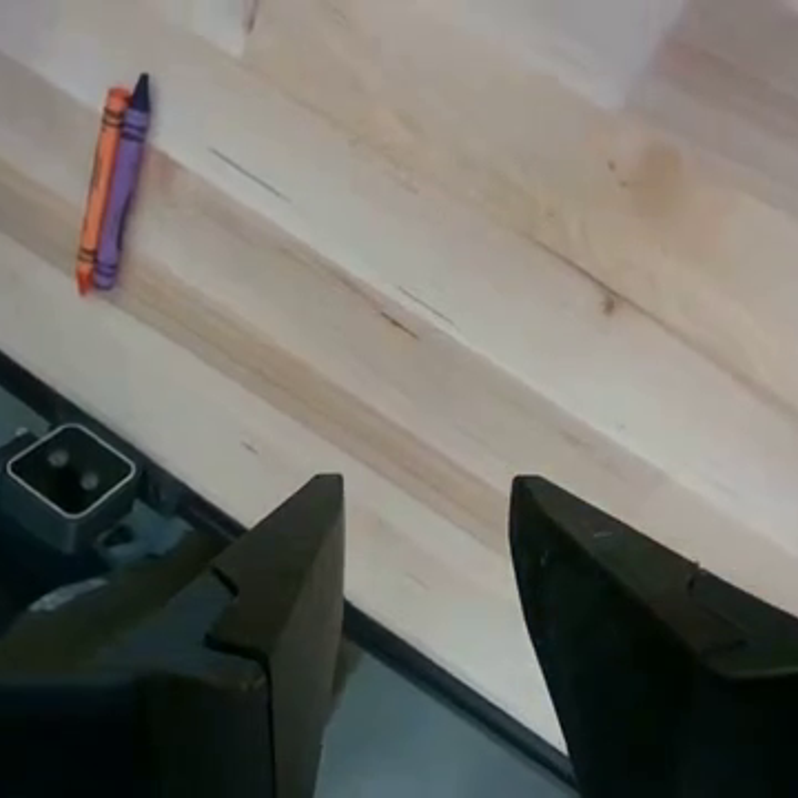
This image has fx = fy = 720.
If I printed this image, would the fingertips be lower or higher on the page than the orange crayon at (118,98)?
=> lower
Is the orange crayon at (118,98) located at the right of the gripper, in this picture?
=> no
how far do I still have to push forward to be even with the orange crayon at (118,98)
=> 19.9 cm
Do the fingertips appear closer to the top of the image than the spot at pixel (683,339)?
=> no
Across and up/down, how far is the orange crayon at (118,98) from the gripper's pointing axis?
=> 10.9 cm to the left, 6.5 cm up
